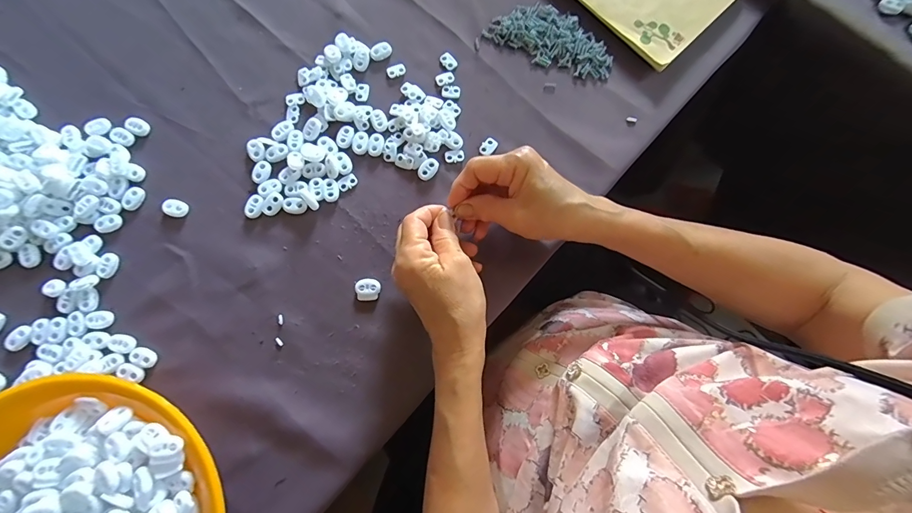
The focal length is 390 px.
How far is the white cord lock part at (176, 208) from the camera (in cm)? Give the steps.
Edges: (161, 204), (188, 212)
Real span ≈ 2.6 cm
Span in pixels = √((188 − 161)² + (212 − 204)²) = 28 px
Distance from the camera = focal length × real span / span in pixels = 390 × 2.6 / 28 = 36.2 cm
